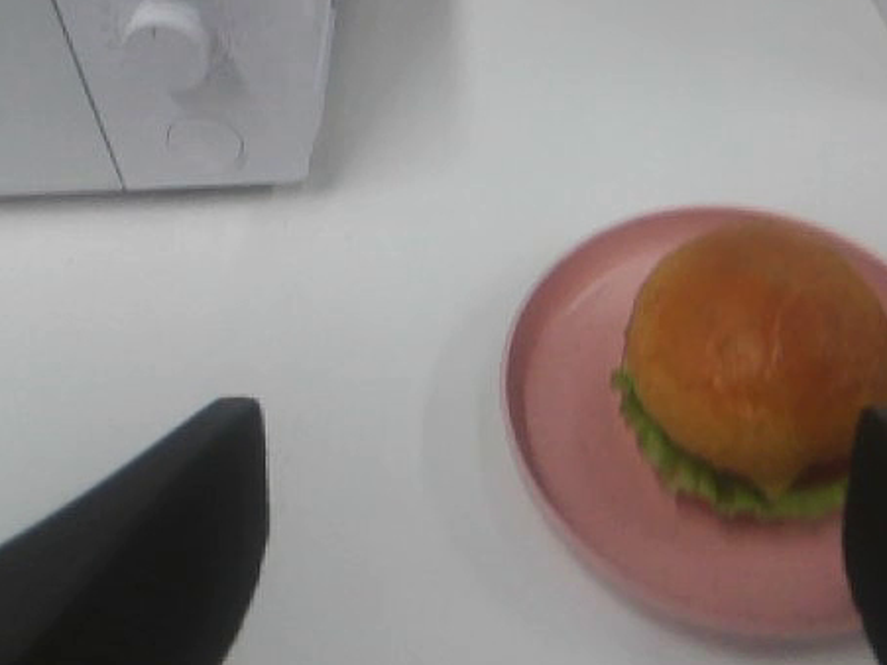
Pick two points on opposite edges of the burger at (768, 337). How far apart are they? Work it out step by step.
Physical size ≈ 10.6 cm
Endpoints: (691, 497), (819, 235)
Size in pixels = √((819 − 691)² + (497 − 235)²) = 292 px
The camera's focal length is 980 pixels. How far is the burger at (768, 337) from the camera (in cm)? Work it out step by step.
Distance = focal length × physical size ÷ size in pixels = 980 × 10.6 ÷ 292 = 35.6 cm
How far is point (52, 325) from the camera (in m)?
0.473
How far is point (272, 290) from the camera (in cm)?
48.6
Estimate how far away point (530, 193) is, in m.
0.529
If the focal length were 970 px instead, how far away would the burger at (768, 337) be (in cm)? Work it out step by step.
Distance = focal length × physical size ÷ size in pixels = 970 × 10.6 ÷ 292 = 35.2 cm
